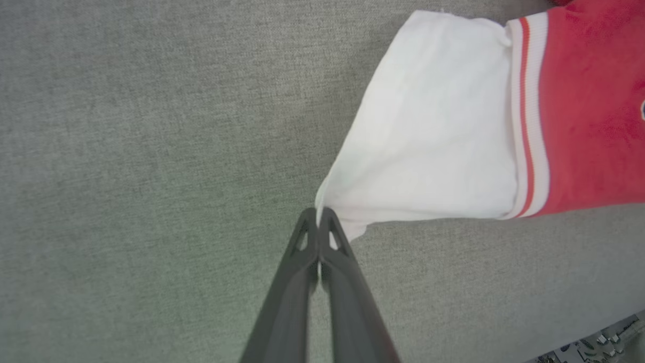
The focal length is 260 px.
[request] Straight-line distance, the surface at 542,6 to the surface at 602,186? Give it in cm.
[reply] The estimated distance from the surface at 602,186 to the surface at 542,6 is 11 cm.
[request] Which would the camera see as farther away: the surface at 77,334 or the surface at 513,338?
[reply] For the surface at 77,334 versus the surface at 513,338, the deeper object is the surface at 513,338.
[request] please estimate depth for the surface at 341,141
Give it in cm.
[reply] Relative to the camera, the surface at 341,141 sits at a depth of 13 cm.
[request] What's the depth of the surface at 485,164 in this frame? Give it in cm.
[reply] The distance between the lens and the surface at 485,164 is 12 cm.
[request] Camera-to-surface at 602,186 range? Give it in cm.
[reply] The photo places the surface at 602,186 at a depth of 12 cm.
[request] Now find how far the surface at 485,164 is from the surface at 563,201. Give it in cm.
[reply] The estimated distance from the surface at 485,164 to the surface at 563,201 is 5 cm.
